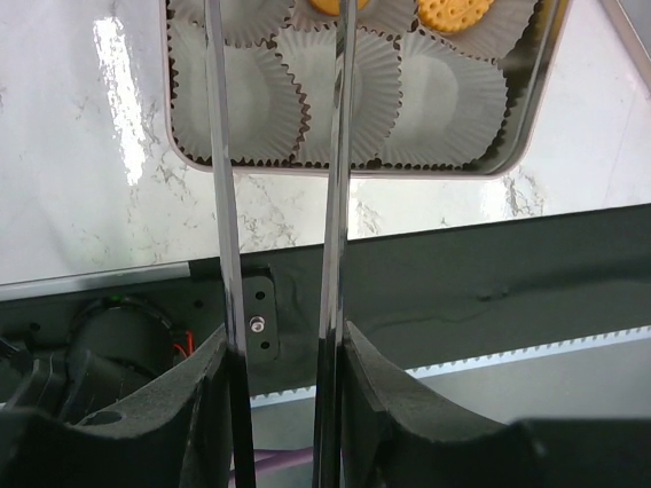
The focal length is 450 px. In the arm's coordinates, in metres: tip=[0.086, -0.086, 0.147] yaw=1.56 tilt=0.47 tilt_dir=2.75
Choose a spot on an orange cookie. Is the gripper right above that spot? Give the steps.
Orange cookie: at (459, 20)
Where the gripper would land: (245, 208)
Gap right in the picture ≈ 0.115 m
Gap up in the picture ≈ 0.102 m
Picture right, in the arm's axes = (cos(yaw), sin(yaw)) = (cos(1.56), sin(1.56)) = (0.011, 1.000)
Picture up, in the arm's axes = (-sin(yaw), cos(yaw)) = (-1.000, 0.011)
Move = gap right × picture right + gap up × picture up = 0.115 × (0.011, 1.000) + 0.102 × (-1.000, 0.011) = (-0.101, 0.116) m
Target = tip + move = (0.086, -0.086) + (-0.101, 0.116) = (-0.015, 0.030) m
Length of the move = √((-0.101)² + 0.116²) = 0.154 m
Lined up (within 0.02 m)? 0.154 ≥ 0.02, so no
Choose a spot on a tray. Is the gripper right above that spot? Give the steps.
Tray: at (527, 65)
Where the gripper would land: (245, 208)
Gap right in the picture ≈ 0.146 m
Gap up in the picture ≈ 0.080 m
Picture right, in the arm's axes = (cos(yaw), sin(yaw)) = (cos(1.56), sin(1.56)) = (0.011, 1.000)
Picture up, in the arm's axes = (-sin(yaw), cos(yaw)) = (-1.000, 0.011)
Move = gap right × picture right + gap up × picture up = 0.146 × (0.011, 1.000) + 0.080 × (-1.000, 0.011) = (-0.078, 0.147) m
Target = tip + move = (0.086, -0.086) + (-0.078, 0.147) = (0.008, 0.061) m
Length of the move = √((-0.078)² + 0.147²) = 0.166 m
Lined up (within 0.02 m)? 0.166 ≥ 0.02, so no
